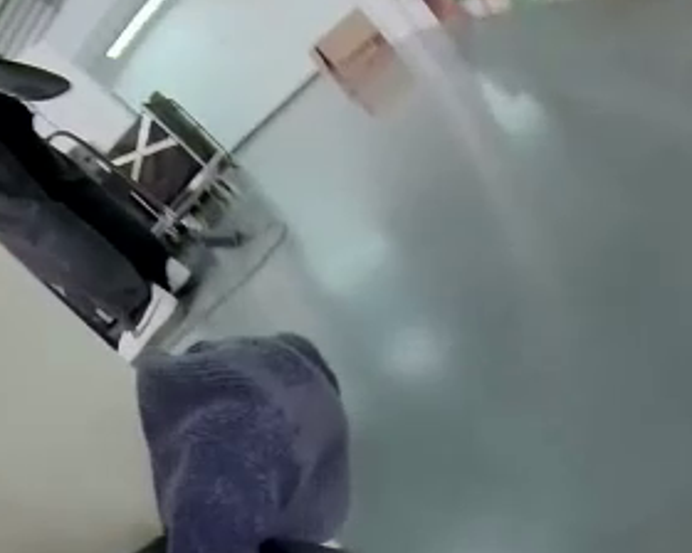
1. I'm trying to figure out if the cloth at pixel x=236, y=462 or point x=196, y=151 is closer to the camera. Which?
I'd say the cloth at pixel x=236, y=462.
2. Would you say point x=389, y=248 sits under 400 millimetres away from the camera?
No.
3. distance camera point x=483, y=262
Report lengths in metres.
Looks like 0.42 metres.
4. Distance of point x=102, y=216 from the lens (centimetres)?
It's 93 centimetres away.
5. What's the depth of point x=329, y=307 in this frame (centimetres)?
54 centimetres or so.
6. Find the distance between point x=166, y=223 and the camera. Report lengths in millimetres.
1518 millimetres from the camera.
